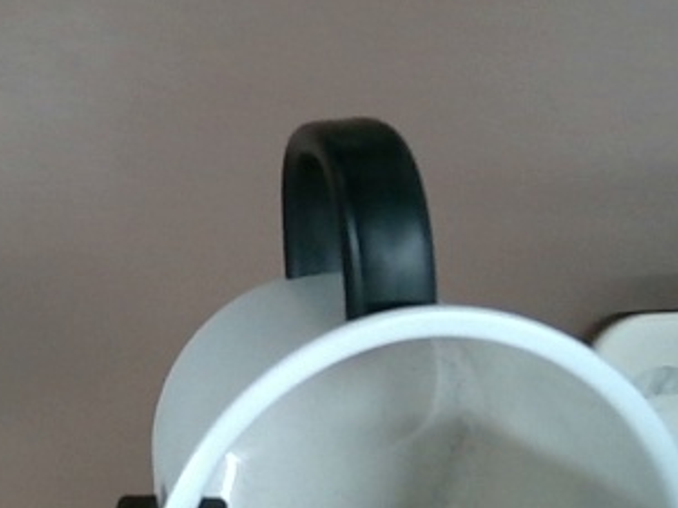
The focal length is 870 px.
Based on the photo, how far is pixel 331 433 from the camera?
21.9cm

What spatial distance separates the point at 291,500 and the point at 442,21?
353mm

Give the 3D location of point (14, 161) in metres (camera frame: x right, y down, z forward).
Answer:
(-0.197, -0.056, 0.503)

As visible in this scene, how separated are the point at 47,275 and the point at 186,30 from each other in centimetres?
17.0

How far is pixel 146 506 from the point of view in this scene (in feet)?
0.496

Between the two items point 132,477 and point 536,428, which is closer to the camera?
point 536,428

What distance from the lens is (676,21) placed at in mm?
514

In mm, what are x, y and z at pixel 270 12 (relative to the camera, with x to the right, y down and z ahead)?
(-40, -141, 500)

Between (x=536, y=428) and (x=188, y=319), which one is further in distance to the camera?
(x=188, y=319)

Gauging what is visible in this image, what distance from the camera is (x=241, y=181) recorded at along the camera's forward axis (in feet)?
1.683

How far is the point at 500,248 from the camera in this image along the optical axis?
0.527m

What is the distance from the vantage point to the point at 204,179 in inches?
20.14

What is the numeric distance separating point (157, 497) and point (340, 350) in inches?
1.87

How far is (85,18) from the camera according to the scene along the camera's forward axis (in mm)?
494

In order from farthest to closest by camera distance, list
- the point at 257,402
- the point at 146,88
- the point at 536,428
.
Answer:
the point at 146,88, the point at 536,428, the point at 257,402

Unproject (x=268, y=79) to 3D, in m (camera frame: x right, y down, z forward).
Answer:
(-0.042, -0.103, 0.506)

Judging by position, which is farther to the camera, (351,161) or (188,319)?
(188,319)

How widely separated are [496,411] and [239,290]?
32.9cm

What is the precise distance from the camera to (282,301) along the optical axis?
0.180 metres

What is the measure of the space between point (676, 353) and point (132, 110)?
0.352m

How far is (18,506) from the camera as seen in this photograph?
1.752 ft

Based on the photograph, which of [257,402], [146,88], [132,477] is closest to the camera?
[257,402]

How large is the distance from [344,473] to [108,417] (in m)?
0.344
